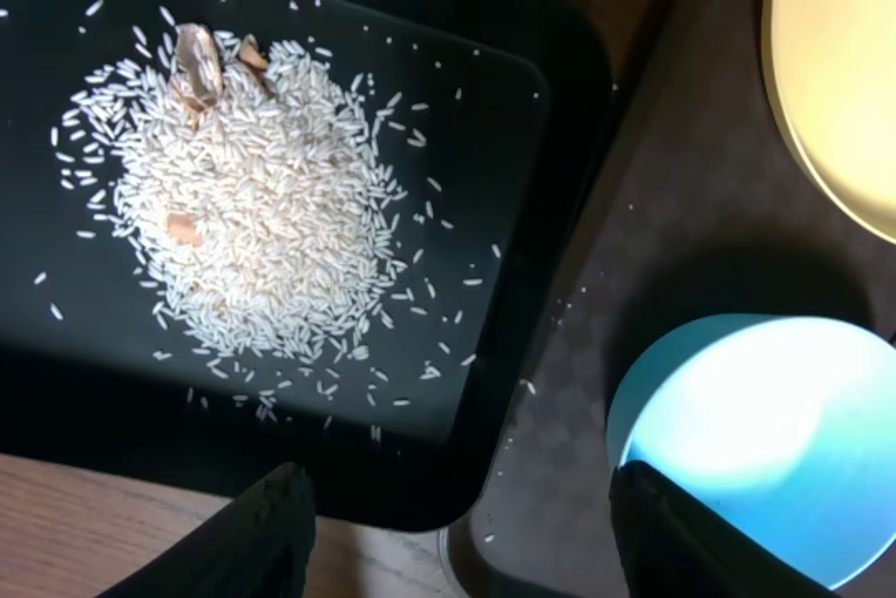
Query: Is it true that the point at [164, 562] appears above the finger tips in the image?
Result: No.
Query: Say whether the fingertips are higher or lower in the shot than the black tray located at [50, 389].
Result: The fingertips are lower in the shot.
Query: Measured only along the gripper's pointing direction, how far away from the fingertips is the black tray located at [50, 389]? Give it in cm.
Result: Estimated 10 cm.
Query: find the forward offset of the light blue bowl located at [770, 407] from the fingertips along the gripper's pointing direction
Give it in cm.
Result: Estimated 12 cm.
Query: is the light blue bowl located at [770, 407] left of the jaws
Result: No.
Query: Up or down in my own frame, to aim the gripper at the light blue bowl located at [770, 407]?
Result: To aim directly at the light blue bowl located at [770, 407], the end effector must shift, in its own frame, down.
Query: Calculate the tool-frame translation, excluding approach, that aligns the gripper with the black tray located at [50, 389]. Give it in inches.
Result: To line the gripper up with the black tray located at [50, 389] in its own frame, it should move 6 in to the left and 2 in down.
